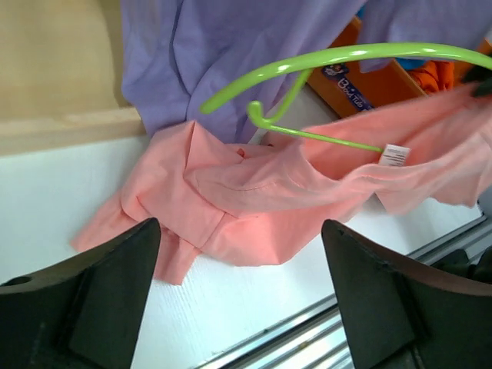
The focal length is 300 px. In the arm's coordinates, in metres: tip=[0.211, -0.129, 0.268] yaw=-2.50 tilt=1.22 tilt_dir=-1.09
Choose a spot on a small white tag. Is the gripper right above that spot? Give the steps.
Small white tag: pixel (393, 157)
Where the gripper would land: (163, 259)
Error right in the picture: about 0.182 m
Error up in the picture: about 0.093 m
Picture right, in the arm's axes = (cos(yaw), sin(yaw)) = (cos(-2.50), sin(-2.50)) = (-0.801, -0.598)
Picture up, in the arm's axes = (-sin(yaw), cos(yaw)) = (0.598, -0.801)
Move = error right * picture right + error up * picture up = 0.182 * (-0.801, -0.598) + 0.093 * (0.598, -0.801) = (-0.090, -0.183) m
Goal = tip + move = (0.211, -0.129) + (-0.090, -0.183) = (0.121, -0.312) m
Length of the move = sqrt((-0.090)^2 + (-0.183)^2) = 0.204 m
Lined up (within 0.02 m)? 0.204 >= 0.02, so no
